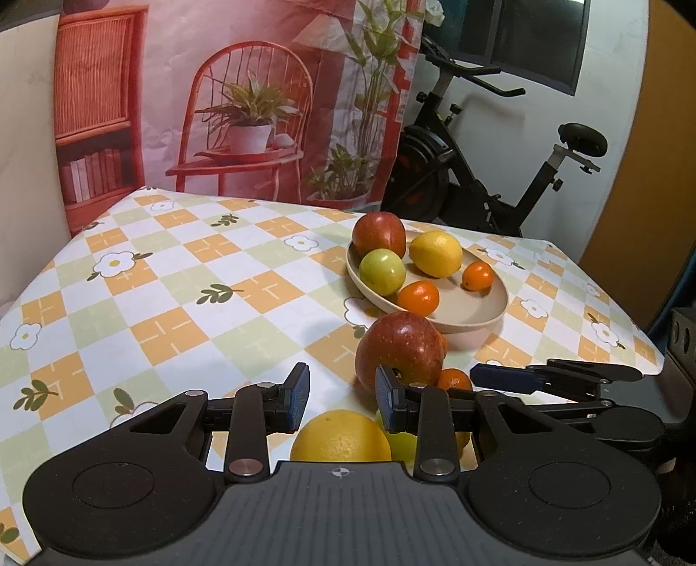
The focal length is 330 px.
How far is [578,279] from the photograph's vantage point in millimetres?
499

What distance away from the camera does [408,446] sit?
168mm

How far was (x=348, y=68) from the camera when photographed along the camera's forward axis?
2.989 ft

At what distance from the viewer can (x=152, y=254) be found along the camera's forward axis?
1.130 ft

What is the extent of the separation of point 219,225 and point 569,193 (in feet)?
4.81

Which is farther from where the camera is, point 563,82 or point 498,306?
point 563,82

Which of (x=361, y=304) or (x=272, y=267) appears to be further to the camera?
(x=272, y=267)

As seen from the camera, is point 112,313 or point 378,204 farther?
point 378,204

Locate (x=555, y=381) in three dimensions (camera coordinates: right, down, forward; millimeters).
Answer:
(161, 65, 200)

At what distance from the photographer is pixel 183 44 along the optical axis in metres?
0.53

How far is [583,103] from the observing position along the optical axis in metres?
0.94

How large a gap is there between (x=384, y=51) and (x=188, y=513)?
1.33m

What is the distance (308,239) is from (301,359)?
0.21m

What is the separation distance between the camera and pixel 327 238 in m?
0.44

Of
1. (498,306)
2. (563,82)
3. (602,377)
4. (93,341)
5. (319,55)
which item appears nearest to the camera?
(602,377)

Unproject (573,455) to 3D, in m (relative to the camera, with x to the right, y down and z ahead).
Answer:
(0.053, 0.037, 0.054)

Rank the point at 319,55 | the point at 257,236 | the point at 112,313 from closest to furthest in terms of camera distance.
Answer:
1. the point at 112,313
2. the point at 257,236
3. the point at 319,55

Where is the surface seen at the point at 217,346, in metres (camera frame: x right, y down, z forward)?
(-0.103, 0.043, 0.256)

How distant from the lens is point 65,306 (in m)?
0.24

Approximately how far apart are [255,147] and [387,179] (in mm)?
715

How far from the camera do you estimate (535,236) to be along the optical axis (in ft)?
4.45

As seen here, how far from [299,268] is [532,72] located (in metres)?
1.63

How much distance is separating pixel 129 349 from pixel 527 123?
1.64 meters
